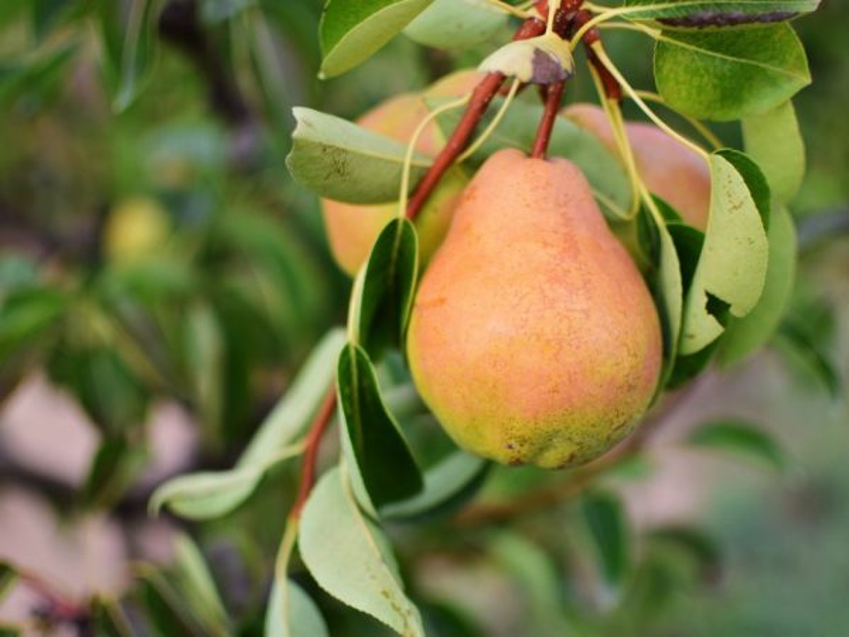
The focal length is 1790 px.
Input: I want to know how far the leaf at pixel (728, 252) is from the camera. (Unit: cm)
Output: Roughly 52.8 cm.
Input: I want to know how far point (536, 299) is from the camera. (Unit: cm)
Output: Roughly 51.9 cm.
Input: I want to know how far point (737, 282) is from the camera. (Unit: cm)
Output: Roughly 53.0 cm.
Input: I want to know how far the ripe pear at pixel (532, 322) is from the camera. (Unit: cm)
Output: Roughly 51.6 cm.
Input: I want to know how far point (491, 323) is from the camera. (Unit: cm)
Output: Roughly 51.9 cm.
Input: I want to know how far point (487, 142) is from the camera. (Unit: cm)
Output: Roughly 57.3 cm.
